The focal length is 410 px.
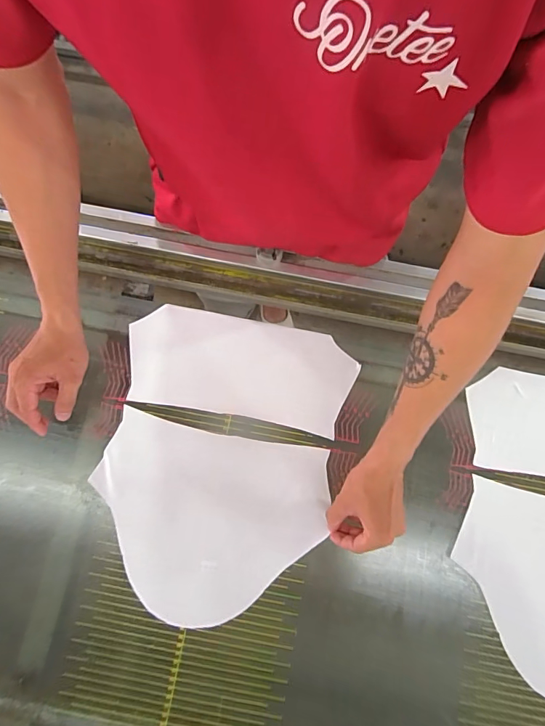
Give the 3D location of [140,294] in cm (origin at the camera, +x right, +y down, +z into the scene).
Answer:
(-21.0, -11.0, 66.0)

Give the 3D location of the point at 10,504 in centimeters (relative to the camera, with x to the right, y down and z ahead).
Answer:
(-34.7, 18.7, 54.8)

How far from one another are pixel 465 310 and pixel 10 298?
1.998 ft

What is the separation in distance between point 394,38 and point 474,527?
0.556 meters

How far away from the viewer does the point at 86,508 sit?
551 millimetres

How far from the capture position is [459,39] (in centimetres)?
20.8

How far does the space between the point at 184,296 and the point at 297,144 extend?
61.0 cm

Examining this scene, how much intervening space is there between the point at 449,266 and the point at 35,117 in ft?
1.367

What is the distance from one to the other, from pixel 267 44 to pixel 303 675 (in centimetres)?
63.3

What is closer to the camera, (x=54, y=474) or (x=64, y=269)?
(x=64, y=269)

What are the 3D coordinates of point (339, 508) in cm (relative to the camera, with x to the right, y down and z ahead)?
(8.2, 17.9, 50.7)

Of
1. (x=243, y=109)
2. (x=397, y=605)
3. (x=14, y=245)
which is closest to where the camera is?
(x=243, y=109)

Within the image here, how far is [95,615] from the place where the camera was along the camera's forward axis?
519mm

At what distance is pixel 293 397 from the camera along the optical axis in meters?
0.584

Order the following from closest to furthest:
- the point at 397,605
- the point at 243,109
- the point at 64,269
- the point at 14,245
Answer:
1. the point at 243,109
2. the point at 64,269
3. the point at 397,605
4. the point at 14,245

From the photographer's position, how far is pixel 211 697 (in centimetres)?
50.7

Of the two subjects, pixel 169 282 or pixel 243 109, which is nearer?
pixel 243 109

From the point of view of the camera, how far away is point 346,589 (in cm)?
53.9

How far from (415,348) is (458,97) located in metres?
0.245

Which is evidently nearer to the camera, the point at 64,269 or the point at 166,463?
the point at 64,269

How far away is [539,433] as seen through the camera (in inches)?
23.01

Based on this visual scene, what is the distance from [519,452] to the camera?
1.899 feet

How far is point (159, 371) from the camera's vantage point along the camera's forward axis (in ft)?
1.948
